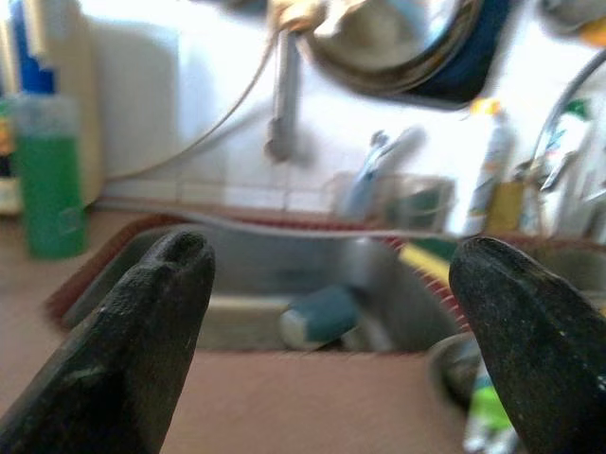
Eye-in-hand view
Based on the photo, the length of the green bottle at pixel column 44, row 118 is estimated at 163 mm.
